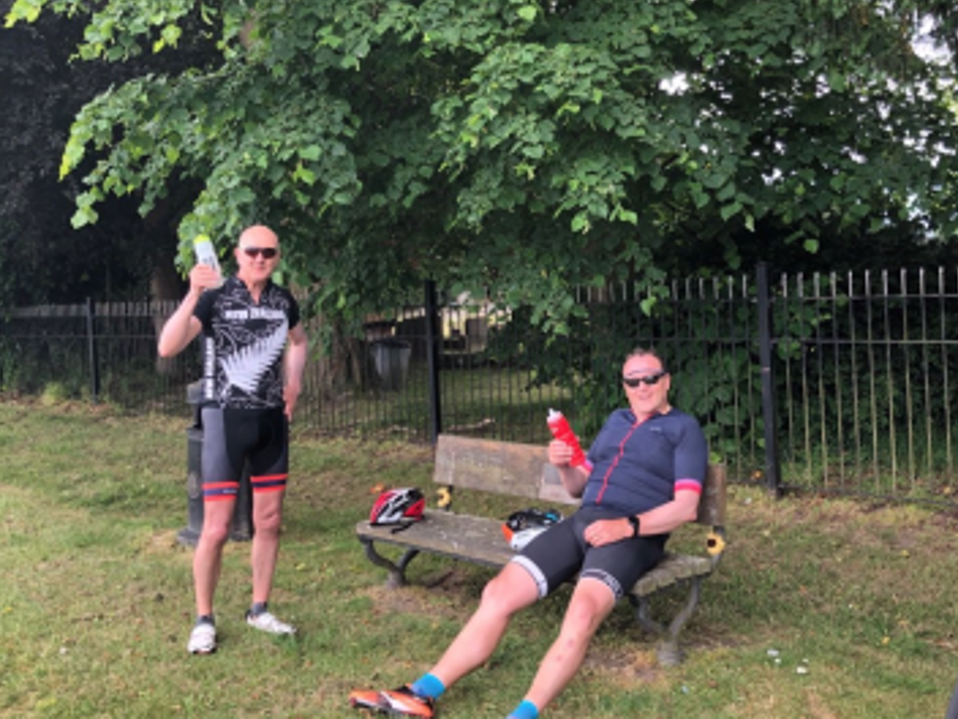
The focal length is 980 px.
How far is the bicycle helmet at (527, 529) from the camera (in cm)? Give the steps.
Endpoints: (510, 548), (558, 512)
Physical size ≈ 27.3 cm
Size in pixels = √((558 − 510)² + (548 − 512)²) = 60 px
Depth = focal length × physical size ÷ size in pixels = 980 × 27.3 ÷ 60 = 445.9 cm
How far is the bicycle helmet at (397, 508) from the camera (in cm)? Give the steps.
Endpoints: (371, 507), (425, 507)
Physical size ≈ 28.0 cm
Size in pixels = 425 − 371 = 54 px
Depth = focal length × physical size ÷ size in pixels = 980 × 28.0 ÷ 54 = 508.1 cm
